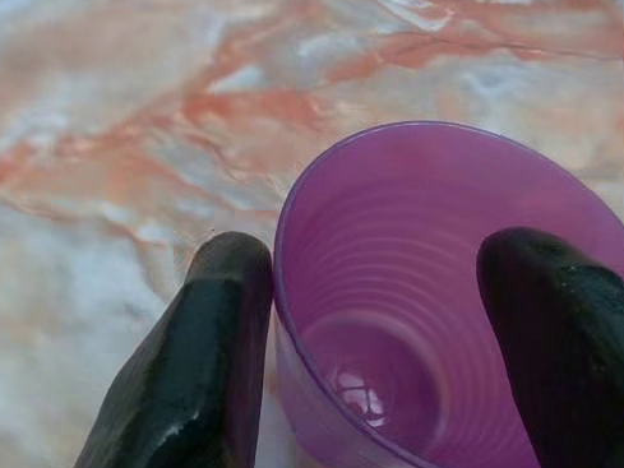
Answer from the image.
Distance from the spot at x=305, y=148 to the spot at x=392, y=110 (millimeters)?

53 millimeters

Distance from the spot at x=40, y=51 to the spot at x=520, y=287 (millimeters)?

235 millimeters

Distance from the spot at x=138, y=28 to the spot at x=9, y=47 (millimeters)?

59 millimeters

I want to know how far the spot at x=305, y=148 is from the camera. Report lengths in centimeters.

22.7 centimeters

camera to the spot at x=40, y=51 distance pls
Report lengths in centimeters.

23.3 centimeters

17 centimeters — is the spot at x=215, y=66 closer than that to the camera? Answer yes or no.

No

